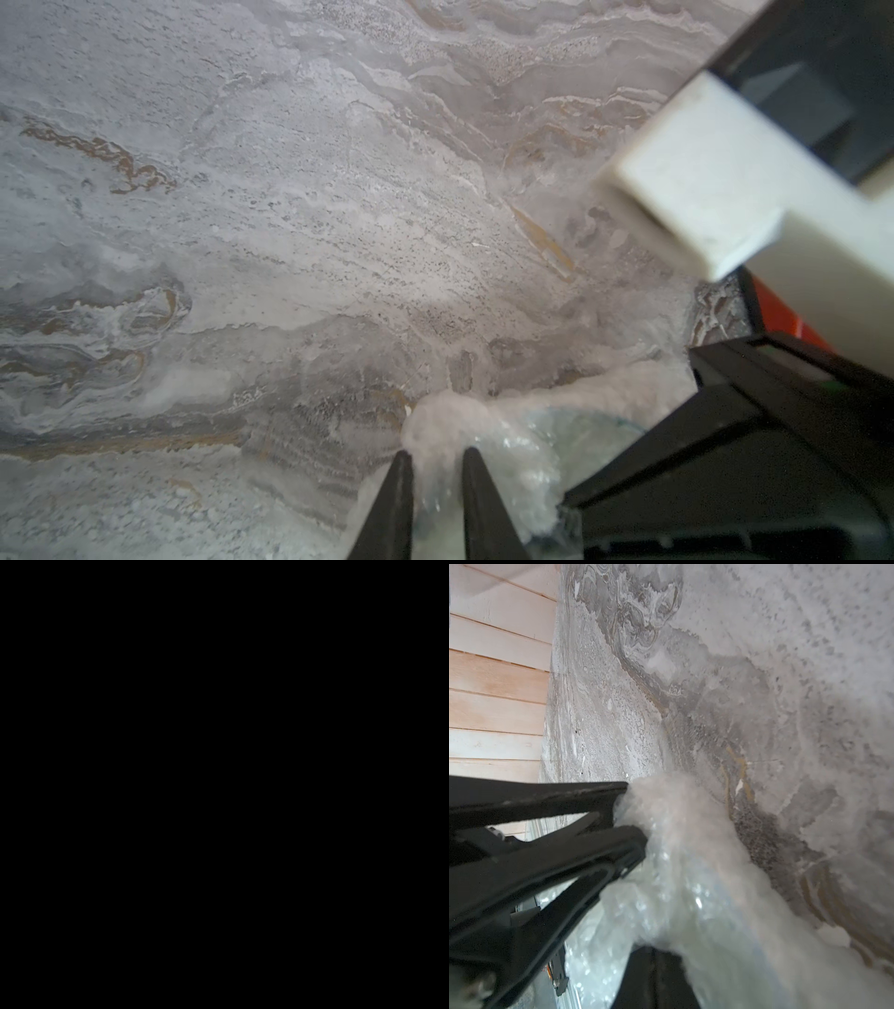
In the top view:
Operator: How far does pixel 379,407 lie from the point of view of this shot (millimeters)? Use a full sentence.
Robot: In this image, the depth of pixel 379,407 is roughly 146 millimeters.
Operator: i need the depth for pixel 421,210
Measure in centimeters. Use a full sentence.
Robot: The z-distance from the camera to pixel 421,210 is 16.9 centimeters.
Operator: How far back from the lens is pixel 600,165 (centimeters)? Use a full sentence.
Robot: The distance between the lens and pixel 600,165 is 19.3 centimeters.
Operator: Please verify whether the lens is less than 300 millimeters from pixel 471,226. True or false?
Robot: true
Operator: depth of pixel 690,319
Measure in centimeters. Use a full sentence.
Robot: Pixel 690,319 sits 18.2 centimeters from the camera.
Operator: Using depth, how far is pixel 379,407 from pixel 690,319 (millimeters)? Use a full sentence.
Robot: Going straight from pixel 379,407 to pixel 690,319 covers 181 millimeters.
